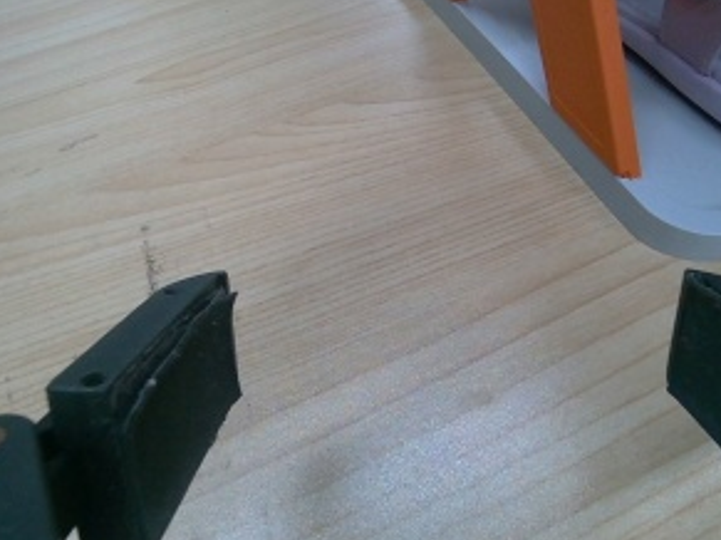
Query: What's the distance from my viewpoint to the spot at column 63, row 112?
[A] 0.222 m
[B] 0.118 m
[C] 0.417 m
Result: [A] 0.222 m
Query: what depth is the spot at column 199, row 8 at
[A] 0.531 m
[B] 0.121 m
[C] 0.254 m
[D] 1.114 m
Result: [C] 0.254 m
Query: At what distance from the camera does the spot at column 301, row 243 appear?
[A] 0.172 m
[B] 0.080 m
[C] 0.018 m
[D] 0.038 m
Result: [A] 0.172 m
Query: Check whether the distance from the camera to the spot at column 419, row 286 is below 0.3 m.
[A] Yes
[B] No
Result: [A] Yes
Query: closer to camera: the spot at column 444, row 199 or the spot at column 68, row 147?
[A] the spot at column 68, row 147
[B] the spot at column 444, row 199
Result: [B] the spot at column 444, row 199
Query: how far away is the spot at column 419, row 286 from the spot at column 642, row 3
[A] 0.279 m
[B] 0.131 m
[C] 0.595 m
Result: [B] 0.131 m
Query: Checking: how far is the spot at column 642, row 3 from my camera right now?
[A] 0.083 m
[B] 0.182 m
[C] 0.038 m
Result: [B] 0.182 m
